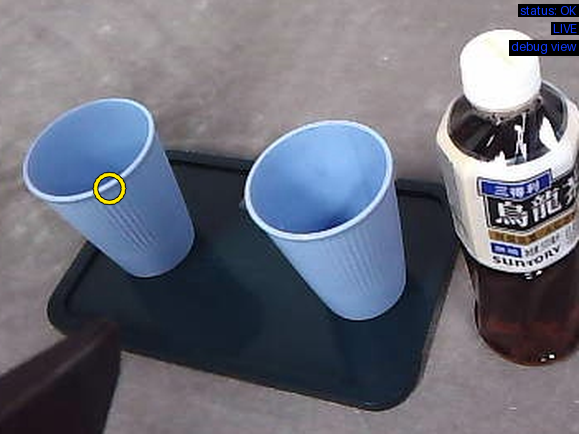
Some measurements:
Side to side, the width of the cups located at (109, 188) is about 0.078m.
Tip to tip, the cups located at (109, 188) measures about 0.120m.
